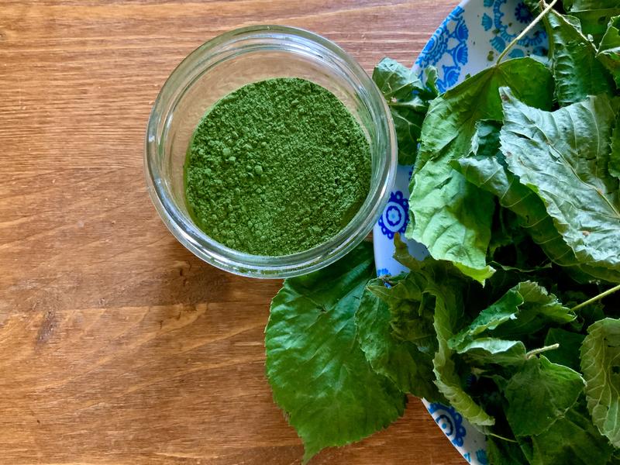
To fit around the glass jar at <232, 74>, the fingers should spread 8.9 centimeters.
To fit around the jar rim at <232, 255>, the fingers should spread 8.6 centimeters.
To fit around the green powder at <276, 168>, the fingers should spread 6.9 centimeters.
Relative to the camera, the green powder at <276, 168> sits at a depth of 33.6 centimeters.
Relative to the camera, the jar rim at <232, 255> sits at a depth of 31.5 centimeters.
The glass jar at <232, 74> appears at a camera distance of 35.2 centimeters.
